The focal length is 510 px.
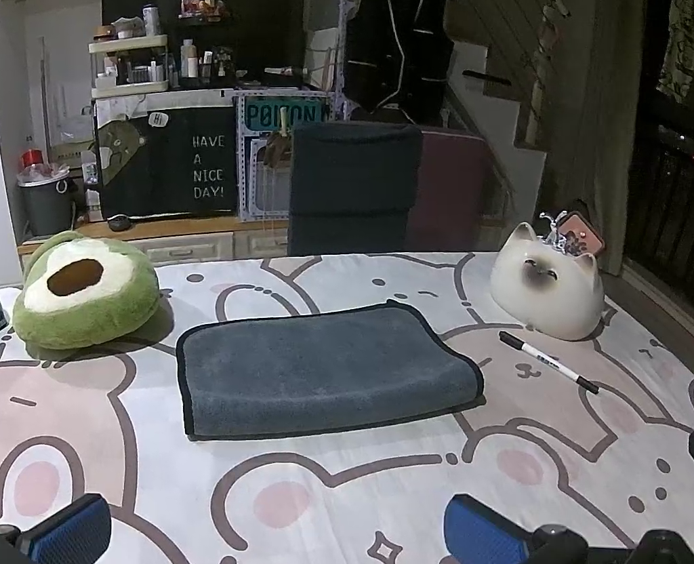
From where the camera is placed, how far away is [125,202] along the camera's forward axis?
211.3 centimetres

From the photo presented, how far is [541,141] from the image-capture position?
8.665 ft

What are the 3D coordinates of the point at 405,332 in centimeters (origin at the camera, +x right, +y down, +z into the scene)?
(7.0, 5.9, 60.1)

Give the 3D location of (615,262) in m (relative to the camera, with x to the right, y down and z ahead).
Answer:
(1.718, -0.196, 2.925)

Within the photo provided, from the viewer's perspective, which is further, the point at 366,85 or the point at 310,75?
the point at 310,75

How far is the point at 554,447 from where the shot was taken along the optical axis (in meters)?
0.468

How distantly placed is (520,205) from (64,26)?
97.57 inches

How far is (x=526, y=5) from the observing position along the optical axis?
215.1cm

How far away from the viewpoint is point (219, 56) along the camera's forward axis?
1985 millimetres

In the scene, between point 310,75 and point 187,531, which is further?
point 310,75

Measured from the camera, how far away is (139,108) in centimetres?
195.4

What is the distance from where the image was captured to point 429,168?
2.109 m

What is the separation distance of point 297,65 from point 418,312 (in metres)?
2.111

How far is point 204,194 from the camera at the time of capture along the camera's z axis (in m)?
2.211

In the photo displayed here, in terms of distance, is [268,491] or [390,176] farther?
[390,176]

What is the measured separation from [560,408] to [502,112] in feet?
7.066

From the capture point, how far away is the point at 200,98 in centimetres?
200.7

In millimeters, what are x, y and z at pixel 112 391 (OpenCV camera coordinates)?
(-238, 106, 466)

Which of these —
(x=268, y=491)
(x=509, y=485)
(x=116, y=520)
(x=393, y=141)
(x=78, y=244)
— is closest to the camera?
(x=116, y=520)

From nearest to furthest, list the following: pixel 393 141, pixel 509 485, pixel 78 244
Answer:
pixel 509 485
pixel 78 244
pixel 393 141

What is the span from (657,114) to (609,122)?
1.103 feet

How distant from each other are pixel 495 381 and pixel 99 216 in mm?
2094

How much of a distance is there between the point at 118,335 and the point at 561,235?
1.911 feet
